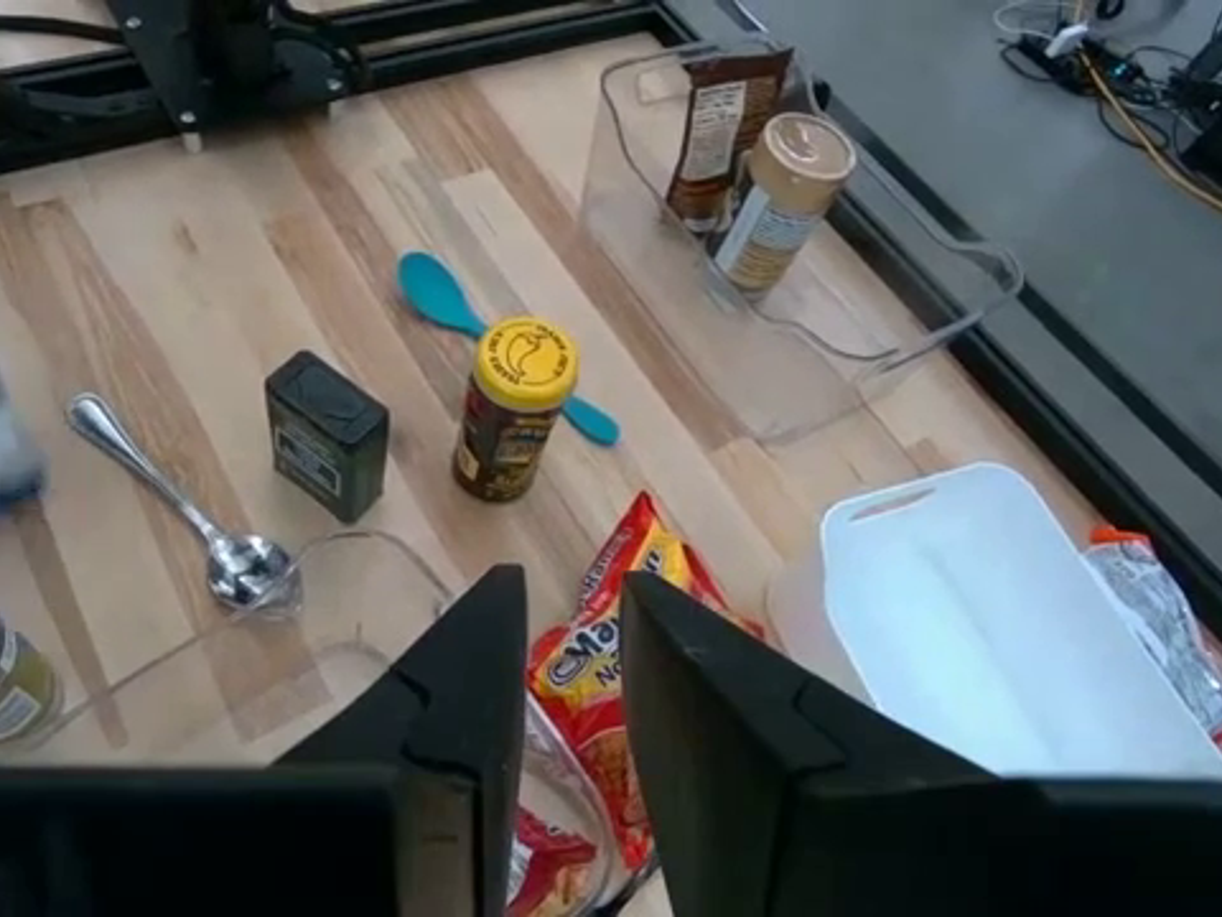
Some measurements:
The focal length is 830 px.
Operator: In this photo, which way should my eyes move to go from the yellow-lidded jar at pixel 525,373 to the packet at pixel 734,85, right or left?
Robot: right
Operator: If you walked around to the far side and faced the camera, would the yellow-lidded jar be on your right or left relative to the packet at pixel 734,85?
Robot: right
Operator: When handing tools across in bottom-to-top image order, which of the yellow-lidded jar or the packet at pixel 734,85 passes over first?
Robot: the yellow-lidded jar
